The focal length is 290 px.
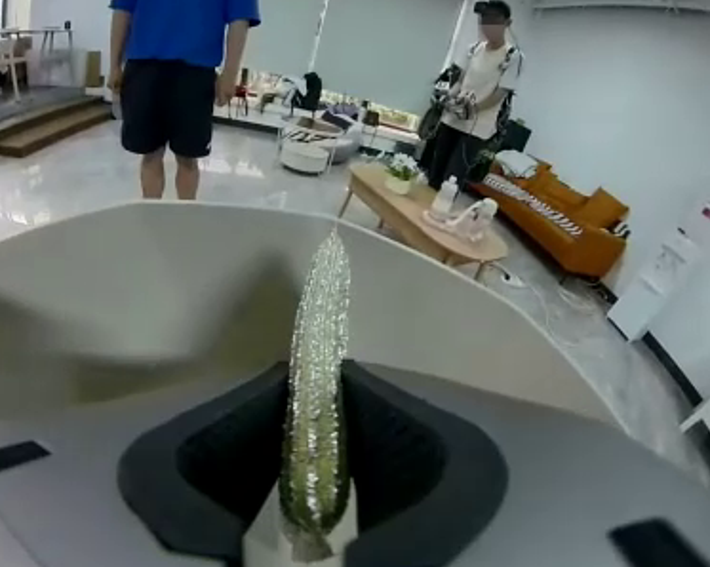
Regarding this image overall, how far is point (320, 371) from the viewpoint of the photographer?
0.093 m

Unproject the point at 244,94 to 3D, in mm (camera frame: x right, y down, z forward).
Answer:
(-1388, -2398, 2980)

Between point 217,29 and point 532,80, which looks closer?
point 217,29

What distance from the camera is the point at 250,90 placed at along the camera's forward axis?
3004mm

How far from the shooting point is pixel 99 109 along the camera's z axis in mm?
2093

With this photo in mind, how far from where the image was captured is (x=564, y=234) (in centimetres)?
223.7

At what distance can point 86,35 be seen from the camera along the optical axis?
1.773 metres

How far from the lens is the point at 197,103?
85.0cm

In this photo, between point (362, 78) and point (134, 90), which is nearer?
point (134, 90)

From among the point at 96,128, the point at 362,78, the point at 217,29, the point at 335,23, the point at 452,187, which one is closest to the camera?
the point at 217,29

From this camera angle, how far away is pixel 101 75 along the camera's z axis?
217.7 cm

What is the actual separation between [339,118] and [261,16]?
1.664 meters

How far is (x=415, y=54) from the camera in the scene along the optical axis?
9.888ft

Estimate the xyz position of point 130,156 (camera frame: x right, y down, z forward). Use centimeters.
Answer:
(-185.0, -98.1, 178.4)

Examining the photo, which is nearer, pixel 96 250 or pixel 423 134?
pixel 96 250

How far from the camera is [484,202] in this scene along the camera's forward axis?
1153 mm

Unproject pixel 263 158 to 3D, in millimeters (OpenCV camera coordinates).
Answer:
(-869, -1183, 2480)

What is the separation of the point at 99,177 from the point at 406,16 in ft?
12.594

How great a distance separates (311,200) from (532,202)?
7.227ft

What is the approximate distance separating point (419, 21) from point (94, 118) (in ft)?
13.414

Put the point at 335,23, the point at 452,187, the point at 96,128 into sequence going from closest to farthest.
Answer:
the point at 452,187
the point at 96,128
the point at 335,23

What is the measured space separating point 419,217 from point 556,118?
3006 mm

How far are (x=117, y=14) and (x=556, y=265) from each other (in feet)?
11.610
